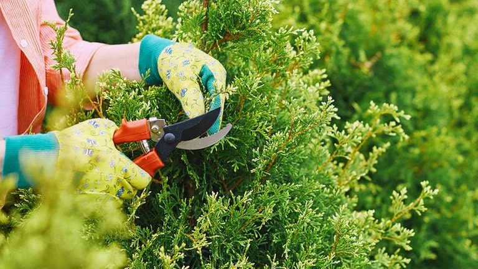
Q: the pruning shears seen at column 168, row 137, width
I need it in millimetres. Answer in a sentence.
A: The real width of the pruning shears seen at column 168, row 137 is roughly 48mm.
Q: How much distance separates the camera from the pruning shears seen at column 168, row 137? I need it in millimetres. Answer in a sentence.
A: The range from the camera to the pruning shears seen at column 168, row 137 is 920mm.
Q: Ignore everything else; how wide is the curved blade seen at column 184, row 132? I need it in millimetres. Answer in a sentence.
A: The width of the curved blade seen at column 184, row 132 is 22mm.
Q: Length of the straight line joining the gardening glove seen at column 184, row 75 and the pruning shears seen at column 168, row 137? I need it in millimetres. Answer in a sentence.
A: Taking depth into account, the gardening glove seen at column 184, row 75 and the pruning shears seen at column 168, row 137 are 87mm apart.
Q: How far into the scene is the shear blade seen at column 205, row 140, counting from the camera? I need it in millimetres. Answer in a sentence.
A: From the viewpoint of this photo, the shear blade seen at column 205, row 140 is 944mm away.
